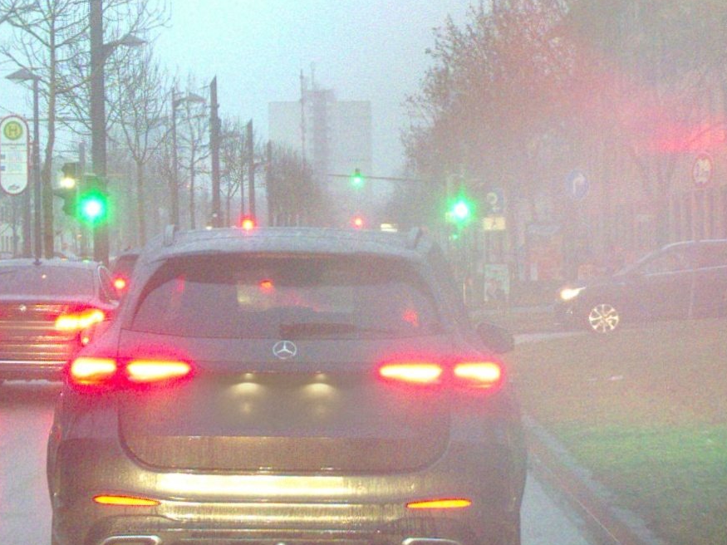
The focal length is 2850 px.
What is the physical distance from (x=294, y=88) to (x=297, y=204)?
0.42m

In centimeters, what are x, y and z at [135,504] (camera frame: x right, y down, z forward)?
(-82, 83, 1026)

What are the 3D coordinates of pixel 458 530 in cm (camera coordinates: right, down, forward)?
(34, 92, 1026)

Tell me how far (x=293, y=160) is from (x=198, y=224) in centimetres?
42

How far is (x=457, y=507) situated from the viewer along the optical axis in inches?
401

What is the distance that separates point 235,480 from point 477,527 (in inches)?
35.3

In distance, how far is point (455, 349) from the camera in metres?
10.3

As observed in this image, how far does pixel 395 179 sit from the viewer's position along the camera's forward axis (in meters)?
10.3

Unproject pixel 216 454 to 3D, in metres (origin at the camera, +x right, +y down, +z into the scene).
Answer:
(-0.53, 0.65, 10.29)

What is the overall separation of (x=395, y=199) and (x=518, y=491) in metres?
1.14

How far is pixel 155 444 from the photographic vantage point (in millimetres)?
10307

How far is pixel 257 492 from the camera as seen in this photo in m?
10.3

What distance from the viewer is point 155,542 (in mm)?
10260

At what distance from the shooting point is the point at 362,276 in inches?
407

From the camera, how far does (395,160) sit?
34.0 feet

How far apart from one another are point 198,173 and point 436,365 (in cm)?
111

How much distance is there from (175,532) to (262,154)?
139 centimetres

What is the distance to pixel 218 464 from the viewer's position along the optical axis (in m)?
10.3
